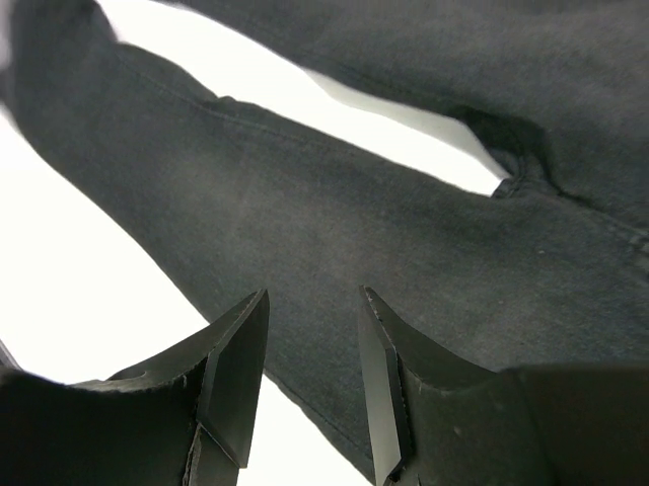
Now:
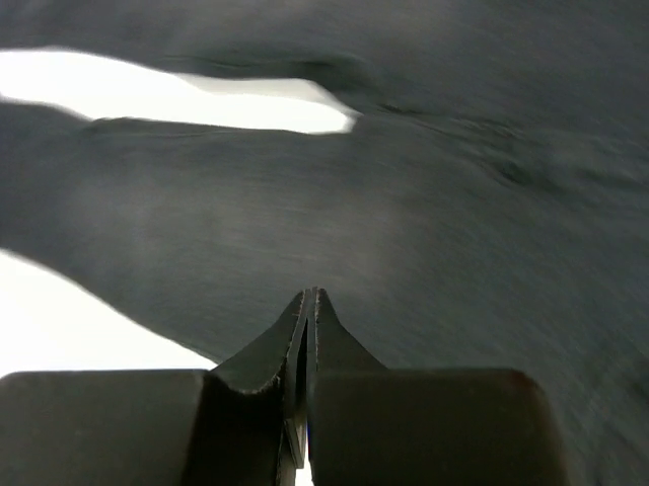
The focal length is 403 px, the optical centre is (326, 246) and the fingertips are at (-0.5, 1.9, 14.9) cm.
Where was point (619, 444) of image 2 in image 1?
out of view
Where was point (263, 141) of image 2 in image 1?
[399, 178]
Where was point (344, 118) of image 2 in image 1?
[495, 180]
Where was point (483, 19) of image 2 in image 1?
out of view
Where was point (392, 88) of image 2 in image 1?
[568, 169]
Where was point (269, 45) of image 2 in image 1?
[433, 76]
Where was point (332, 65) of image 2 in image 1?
[503, 121]
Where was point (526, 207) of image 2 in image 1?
out of view
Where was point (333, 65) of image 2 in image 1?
[504, 122]
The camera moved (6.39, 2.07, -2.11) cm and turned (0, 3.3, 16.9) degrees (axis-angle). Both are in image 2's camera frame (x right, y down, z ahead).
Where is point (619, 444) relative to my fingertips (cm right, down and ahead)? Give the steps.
Match in image 1: out of view, so can't triangulate
Depth by eye ≈ 17.4 cm
Right of the camera ≈ 12.9 cm
Down from the camera ≈ 8.7 cm
Offset = (right, down, depth) − fingertips = (12.9, 8.7, 17.4) − (-0.5, 1.9, 14.9) = (13.4, 6.8, 2.5) cm
Between the fingers? no
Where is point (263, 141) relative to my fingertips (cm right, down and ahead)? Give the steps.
Match in image 1: (399, 178)
Lens distortion: small
Without the rotation = (399, 178) rotated by (0, -3.3, -16.9) degrees = (353, 164)
Disparity in x = 353 − 263 = 90 px
Pixels from centre = 353 − 326 = 27 px
Depth = (focal length × move right − pixels from centre × move ahead) ÷ disparity = (403 × 6.39 − 27 × (-2.11)) ÷ 90 = (2575.17 − (-56.97)) ÷ 90 = 2632.14 ÷ 90 = 29.2 cm
Right of the camera = (x − centre x) × depth ÷ focal length = (263 − 326) × 29.2 ÷ 403 = -4.6 cm
Down from the camera = (y − centre y) × depth ÷ focal length = (141 − 246) × 29.2 ÷ 403 = -7.6 cm
Offset = (right, down, depth) − fingertips = (-4.6, -7.6, 29.2) − (-0.5, 1.9, 14.9) = (-4.1, -9.5, 14.3) cm
Between the fingers? no
